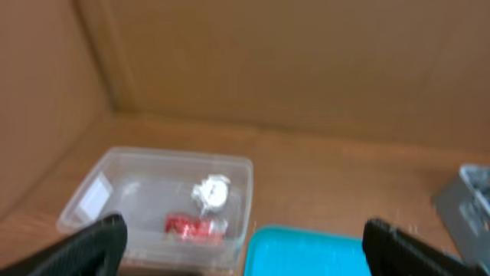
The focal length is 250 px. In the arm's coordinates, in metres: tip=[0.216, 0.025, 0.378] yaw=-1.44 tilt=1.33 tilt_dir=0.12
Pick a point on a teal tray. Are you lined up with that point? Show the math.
Teal tray: pixel (289, 251)
Spot straight below the gripper: below the picture
Gap right in the picture ~ 0.101 m
Gap up in the picture ~ 0.176 m
Picture right, in the arm's axes = (cos(yaw), sin(yaw)) = (cos(-1.44), sin(-1.44)) = (0.130, -0.991)
Picture up, in the arm's axes = (-sin(yaw), cos(yaw)) = (0.991, 0.130)
Move = gap right * picture right + gap up * picture up = 0.101 * (0.130, -0.991) + 0.176 * (0.991, 0.130) = (0.188, -0.077) m
New position = tip + move = (0.216, 0.025) + (0.188, -0.077) = (0.404, -0.052) m
Length of the move = sqrt(0.188**2 + (-0.077)**2) = 0.203 m
Lined up (within 0.02 m)? 0.203 >= 0.02, so no
